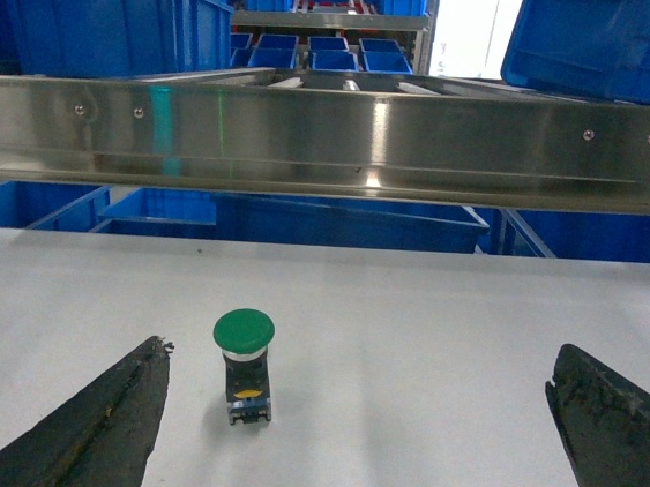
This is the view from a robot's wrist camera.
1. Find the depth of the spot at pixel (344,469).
0.289 m
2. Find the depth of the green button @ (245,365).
0.282 m
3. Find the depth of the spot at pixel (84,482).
0.070 m
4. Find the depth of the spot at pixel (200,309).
0.419 m
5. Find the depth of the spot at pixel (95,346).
0.372 m
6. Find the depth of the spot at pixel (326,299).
0.441 m
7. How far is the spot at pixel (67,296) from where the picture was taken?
0.428 m
